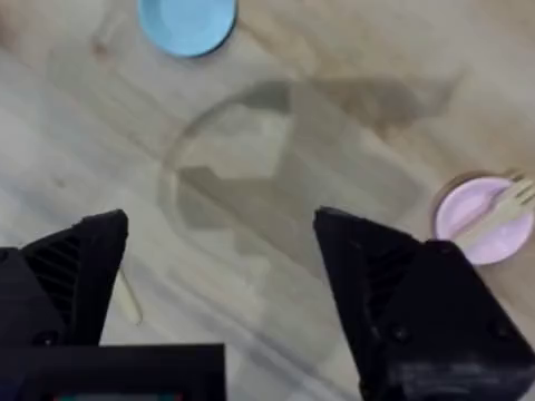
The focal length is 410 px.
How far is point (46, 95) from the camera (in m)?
0.36
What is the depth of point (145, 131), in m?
0.37
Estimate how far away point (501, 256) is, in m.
0.36
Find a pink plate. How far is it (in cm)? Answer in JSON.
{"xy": [467, 199], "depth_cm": 35.3}
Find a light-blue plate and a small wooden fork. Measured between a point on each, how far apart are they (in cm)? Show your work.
Light-blue plate: at (187, 26), depth ≈ 33.8 cm
Small wooden fork: at (519, 198), depth ≈ 34.6 cm
Gap in the image plane ≈ 31.7 cm
Depth gap = 34.6 − 33.8 = 0.8 cm
Total distance = √(gap in the image plane² + depth gap²) = √(31.7² + 0.8²) = 31.7 cm
